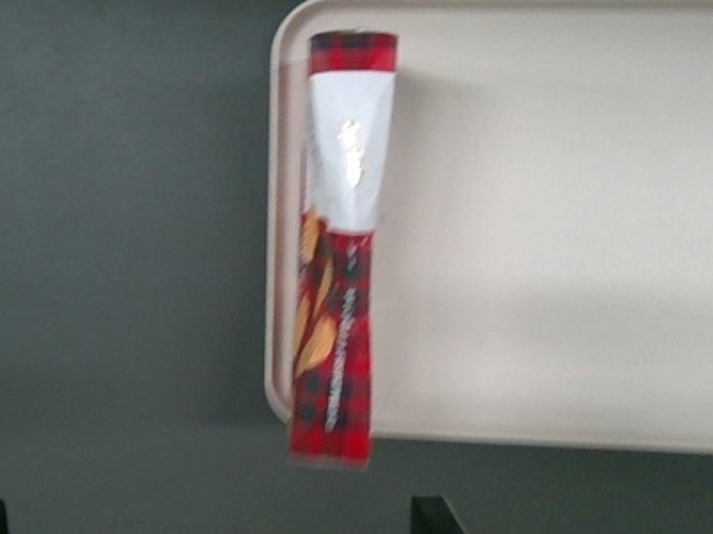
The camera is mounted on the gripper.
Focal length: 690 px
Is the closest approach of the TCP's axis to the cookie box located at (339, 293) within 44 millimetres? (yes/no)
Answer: no
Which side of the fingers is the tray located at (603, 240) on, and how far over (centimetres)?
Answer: right: 22.0 centimetres
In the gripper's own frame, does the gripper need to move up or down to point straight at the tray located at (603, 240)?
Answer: up
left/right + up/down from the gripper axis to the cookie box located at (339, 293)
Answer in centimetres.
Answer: right: 5.3 centimetres, then up: 2.1 centimetres
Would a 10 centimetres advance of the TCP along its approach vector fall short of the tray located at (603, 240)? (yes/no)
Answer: yes
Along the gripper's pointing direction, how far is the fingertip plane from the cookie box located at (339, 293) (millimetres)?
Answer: 166 millimetres
